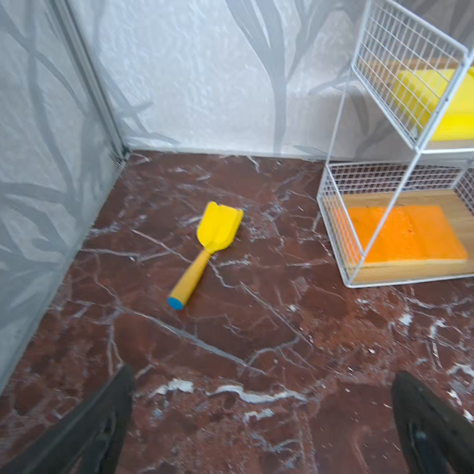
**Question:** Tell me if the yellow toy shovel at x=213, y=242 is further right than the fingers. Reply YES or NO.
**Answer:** NO

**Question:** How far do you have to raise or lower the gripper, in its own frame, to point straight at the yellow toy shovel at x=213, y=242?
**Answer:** down 13.3 centimeters

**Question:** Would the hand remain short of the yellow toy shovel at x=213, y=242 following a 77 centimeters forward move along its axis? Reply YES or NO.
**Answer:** NO

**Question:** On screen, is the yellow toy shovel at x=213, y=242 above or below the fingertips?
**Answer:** above

